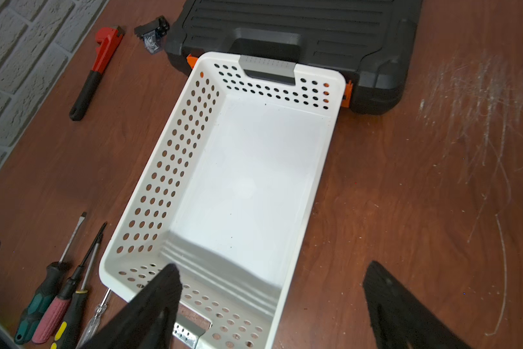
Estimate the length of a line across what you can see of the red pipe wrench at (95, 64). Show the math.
True size ~ 21.8 cm
Endpoints: (69, 118), (114, 27)
Size in pixels = sqrt((114 - 69)**2 + (118 - 27)**2) = 102 px
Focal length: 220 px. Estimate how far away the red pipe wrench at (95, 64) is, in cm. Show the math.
Distance = focal length * true size / size in pixels = 220 * 21.8 / 102 = 47.0 cm
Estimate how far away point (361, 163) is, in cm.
29.5
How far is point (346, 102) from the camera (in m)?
0.292
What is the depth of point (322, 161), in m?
0.226
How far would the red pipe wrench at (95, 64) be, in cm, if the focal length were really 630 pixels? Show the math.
Distance = focal length * true size / size in pixels = 630 * 21.8 / 102 = 134.6 cm
